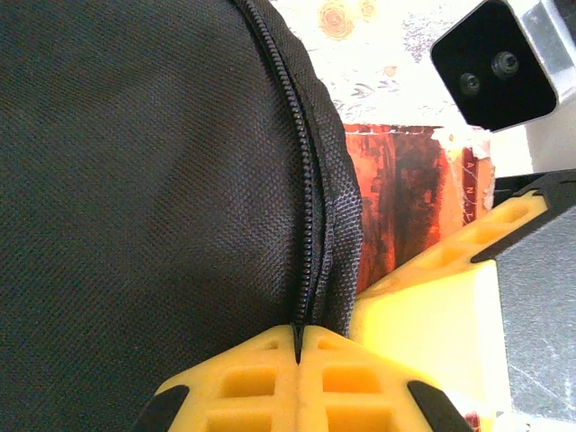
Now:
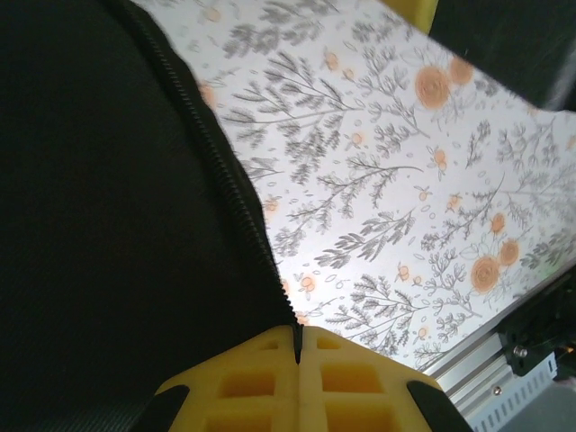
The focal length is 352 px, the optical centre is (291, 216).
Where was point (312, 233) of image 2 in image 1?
hidden
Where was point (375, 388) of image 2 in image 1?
on the gripper
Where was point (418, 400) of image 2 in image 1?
on the gripper
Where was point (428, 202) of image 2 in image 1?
hidden
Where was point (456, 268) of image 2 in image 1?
hidden
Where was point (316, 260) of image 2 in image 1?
hidden
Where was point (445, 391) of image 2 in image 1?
[481, 420]
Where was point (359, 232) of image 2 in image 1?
hidden
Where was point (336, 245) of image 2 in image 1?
hidden
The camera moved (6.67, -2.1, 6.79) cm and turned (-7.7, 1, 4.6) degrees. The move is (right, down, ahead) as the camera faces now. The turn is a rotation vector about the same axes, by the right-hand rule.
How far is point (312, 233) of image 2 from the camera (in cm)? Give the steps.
In image 1: hidden, so can't triangulate
Estimated depth ≈ 29.7 cm
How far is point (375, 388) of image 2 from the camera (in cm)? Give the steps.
In image 1: it moves with the camera, so can't triangulate
Estimated depth ≈ 6.7 cm
